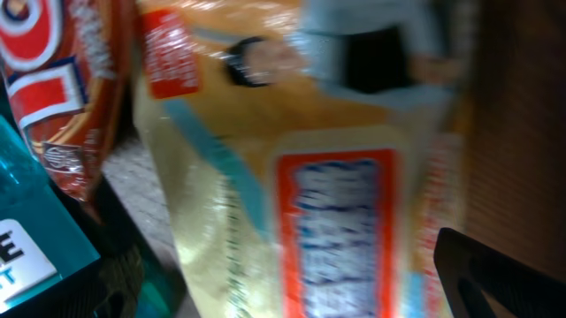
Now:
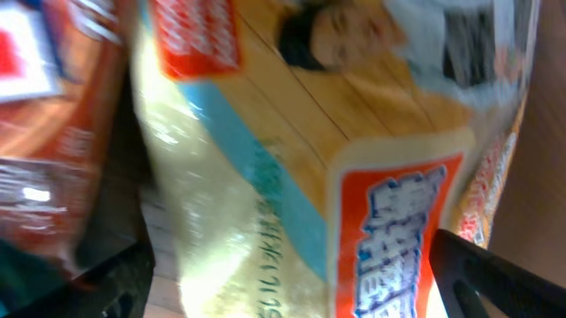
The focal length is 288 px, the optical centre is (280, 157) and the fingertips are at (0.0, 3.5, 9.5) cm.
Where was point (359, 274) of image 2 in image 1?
[302, 246]
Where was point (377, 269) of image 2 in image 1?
[321, 248]
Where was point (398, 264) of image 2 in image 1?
[347, 251]
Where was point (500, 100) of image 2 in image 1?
[425, 101]
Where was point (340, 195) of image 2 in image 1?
[275, 174]
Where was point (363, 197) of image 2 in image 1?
[292, 176]
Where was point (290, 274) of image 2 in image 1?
[245, 235]
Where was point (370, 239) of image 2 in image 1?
[305, 216]
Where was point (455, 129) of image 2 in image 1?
[369, 126]
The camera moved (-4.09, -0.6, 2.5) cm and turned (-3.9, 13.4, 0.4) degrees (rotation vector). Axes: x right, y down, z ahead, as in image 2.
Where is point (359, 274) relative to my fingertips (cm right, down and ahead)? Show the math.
Same point in image 1: (302, 246)
Lens distortion: small
Without the rotation = (302, 246) rotated by (3.9, -13.4, -0.4) degrees = (235, 226)
Parallax in x = 235 − 359 = -124 px
Pixels from centre = 235 − 280 = -45 px
Depth = (focal length × move right − pixels from centre × move ahead) ÷ parallax = (288 × (-4.09) − (-45) × 2.5) ÷ (-124) = (-1177.92 − (-112.5)) ÷ (-124) = -1065.42 ÷ (-124) = 8.6 cm
Right of the camera = (x − centre x) × depth ÷ focal length = (359 − 280) × 8.6 ÷ 288 = 2.4 cm
Down from the camera = (y − centre y) × depth ÷ focal length = (274 − 157) × 8.6 ÷ 288 = 3.5 cm
From the fingertips = (right, down, depth) − fingertips = (2.4, 3.5, 8.6) − (0.0, 3.5, 9.5) = (2.4, 0.0, -0.9) cm
Between the fingers? maybe
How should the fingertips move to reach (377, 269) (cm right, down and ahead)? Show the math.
Same point in image 1: (321, 248)
Lens distortion: small
Without the rotation = (321, 248) rotated by (3.9, -13.4, -0.4) degrees = (254, 226)
Parallax in x = 254 − 377 = -123 px
Pixels from centre = 254 − 280 = -26 px
Depth = (focal length × move right − pixels from centre × move ahead) ÷ parallax = (288 × (-4.09) − (-26) × 2.5) ÷ (-123) = (-1177.92 − (-65)) ÷ (-123) = -1112.92 ÷ (-123) = 9.0 cm
Right of the camera = (x − centre x) × depth ÷ focal length = (377 − 280) × 9.0 ÷ 288 = 3.0 cm
Down from the camera = (y − centre y) × depth ÷ focal length = (269 − 157) × 9.0 ÷ 288 = 3.5 cm
From the fingertips = (right, down, depth) − fingertips = (3.0, 3.5, 9.0) − (0.0, 3.5, 9.5) = (3.0, 0.0, -0.5) cm
Between the fingers? maybe
